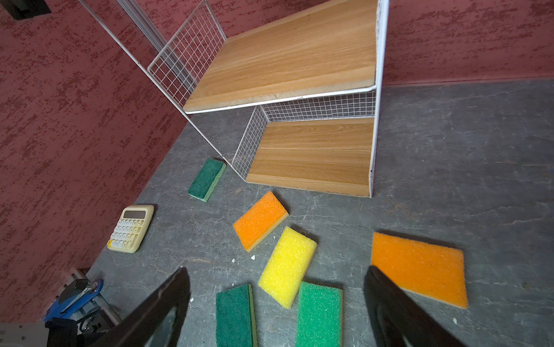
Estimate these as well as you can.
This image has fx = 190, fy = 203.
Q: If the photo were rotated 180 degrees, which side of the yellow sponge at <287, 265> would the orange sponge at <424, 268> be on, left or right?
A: left
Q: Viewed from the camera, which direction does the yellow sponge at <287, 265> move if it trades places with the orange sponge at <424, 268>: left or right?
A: right
